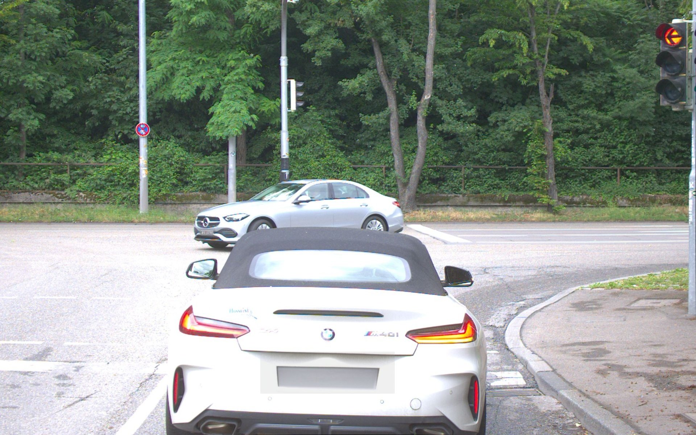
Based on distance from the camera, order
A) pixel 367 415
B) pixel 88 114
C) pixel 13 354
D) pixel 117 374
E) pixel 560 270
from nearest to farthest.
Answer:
pixel 367 415
pixel 117 374
pixel 13 354
pixel 560 270
pixel 88 114

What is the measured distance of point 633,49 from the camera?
45104 mm

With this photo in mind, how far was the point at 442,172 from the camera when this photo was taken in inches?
1561

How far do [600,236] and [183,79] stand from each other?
1503 cm

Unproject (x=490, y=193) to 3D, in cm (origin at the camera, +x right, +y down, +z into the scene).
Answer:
(462, -64, 3974)

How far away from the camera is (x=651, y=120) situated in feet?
127

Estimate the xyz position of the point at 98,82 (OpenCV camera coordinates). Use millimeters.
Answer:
(-8924, -4688, 44879)

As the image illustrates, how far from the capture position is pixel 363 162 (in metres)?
41.0

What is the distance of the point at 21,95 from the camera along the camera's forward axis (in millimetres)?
39369

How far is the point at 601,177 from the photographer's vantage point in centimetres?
3995

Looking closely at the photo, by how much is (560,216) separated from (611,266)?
1669 centimetres

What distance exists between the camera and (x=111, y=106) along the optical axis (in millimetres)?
40863

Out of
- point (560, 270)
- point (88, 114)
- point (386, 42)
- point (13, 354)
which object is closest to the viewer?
point (13, 354)

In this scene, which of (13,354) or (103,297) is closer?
(13,354)

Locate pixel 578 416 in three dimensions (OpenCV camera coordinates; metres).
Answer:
(1.67, 1.46, 8.95)

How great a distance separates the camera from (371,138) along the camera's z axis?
135 ft

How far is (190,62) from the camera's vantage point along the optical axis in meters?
39.3

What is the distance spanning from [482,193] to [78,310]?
26408mm

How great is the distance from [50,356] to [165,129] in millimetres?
29991

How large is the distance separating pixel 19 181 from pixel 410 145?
12.6 m

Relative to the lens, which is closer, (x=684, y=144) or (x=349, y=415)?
(x=349, y=415)

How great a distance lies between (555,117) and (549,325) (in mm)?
25466

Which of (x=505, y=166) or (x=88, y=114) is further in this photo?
(x=88, y=114)
